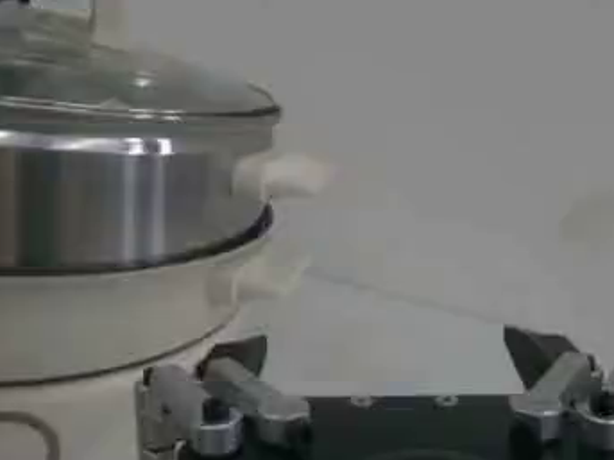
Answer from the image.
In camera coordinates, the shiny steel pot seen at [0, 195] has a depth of 25.2 cm.
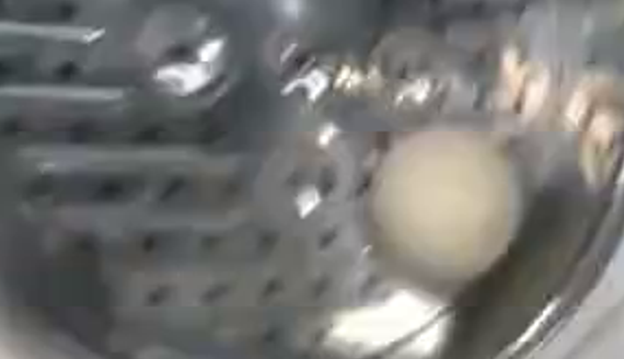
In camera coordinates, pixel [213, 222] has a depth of 32.3 cm.
